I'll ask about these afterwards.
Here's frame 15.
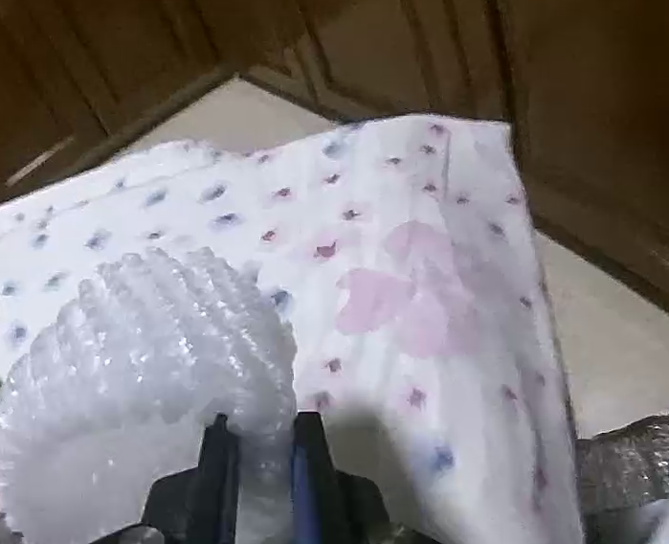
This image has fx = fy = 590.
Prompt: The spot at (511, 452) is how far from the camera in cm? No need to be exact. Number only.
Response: 16

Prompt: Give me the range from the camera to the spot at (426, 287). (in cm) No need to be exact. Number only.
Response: 21

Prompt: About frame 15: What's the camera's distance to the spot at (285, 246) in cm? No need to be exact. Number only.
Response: 24

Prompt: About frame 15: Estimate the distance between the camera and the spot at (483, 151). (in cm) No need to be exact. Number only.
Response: 28

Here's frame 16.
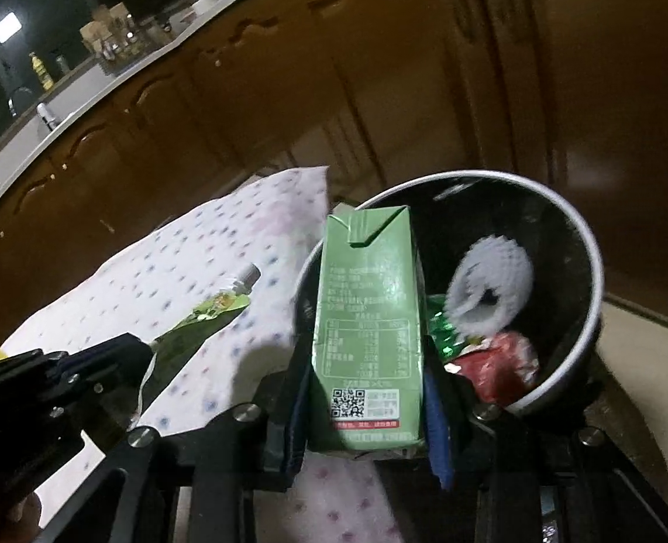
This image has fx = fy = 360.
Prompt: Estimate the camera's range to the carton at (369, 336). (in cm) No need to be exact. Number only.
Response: 11

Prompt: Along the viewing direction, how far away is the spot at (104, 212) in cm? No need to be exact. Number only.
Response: 131

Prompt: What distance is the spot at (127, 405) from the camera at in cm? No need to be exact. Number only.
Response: 15

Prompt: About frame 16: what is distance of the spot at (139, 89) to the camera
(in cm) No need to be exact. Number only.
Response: 121

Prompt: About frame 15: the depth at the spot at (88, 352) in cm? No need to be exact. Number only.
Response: 11

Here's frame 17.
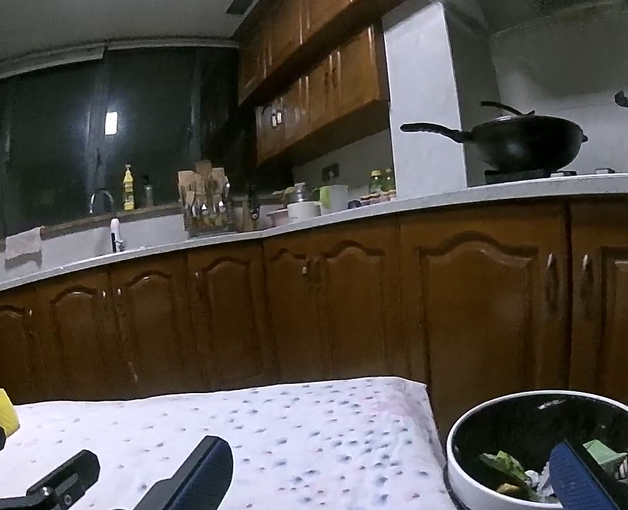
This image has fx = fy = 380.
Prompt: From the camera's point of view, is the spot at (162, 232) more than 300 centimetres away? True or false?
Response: false

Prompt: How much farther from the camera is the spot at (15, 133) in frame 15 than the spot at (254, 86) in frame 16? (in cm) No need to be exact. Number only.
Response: 21

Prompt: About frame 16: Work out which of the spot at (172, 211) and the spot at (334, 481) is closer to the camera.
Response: spot at (334, 481)

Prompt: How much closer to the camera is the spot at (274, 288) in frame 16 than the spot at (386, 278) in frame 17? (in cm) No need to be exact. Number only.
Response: 71

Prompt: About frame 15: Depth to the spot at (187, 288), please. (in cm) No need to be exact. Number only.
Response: 12

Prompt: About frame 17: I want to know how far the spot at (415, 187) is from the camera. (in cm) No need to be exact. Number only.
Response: 130

